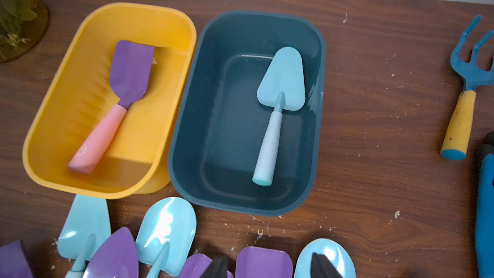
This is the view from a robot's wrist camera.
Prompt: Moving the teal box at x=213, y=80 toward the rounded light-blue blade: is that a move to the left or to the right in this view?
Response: right

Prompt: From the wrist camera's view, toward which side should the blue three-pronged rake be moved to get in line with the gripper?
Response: left

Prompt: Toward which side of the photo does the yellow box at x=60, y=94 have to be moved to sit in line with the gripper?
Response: right

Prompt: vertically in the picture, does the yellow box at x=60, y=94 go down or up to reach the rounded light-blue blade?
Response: down

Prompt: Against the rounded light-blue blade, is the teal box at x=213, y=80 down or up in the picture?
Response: up

